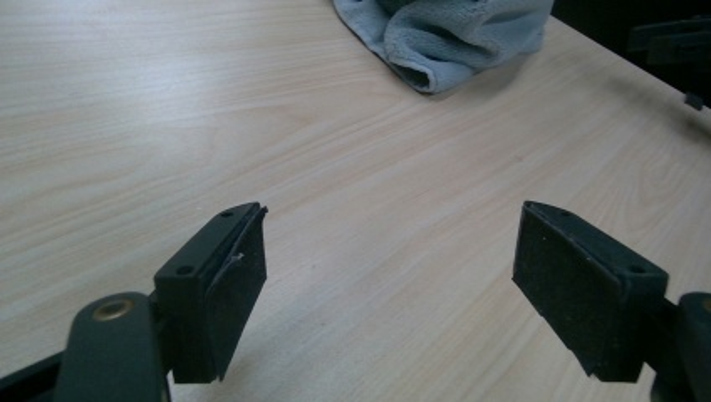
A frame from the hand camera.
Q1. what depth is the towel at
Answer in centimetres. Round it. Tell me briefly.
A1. The camera is 29 cm from the towel.

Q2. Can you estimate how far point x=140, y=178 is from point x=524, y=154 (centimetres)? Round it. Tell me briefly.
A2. roughly 25 cm

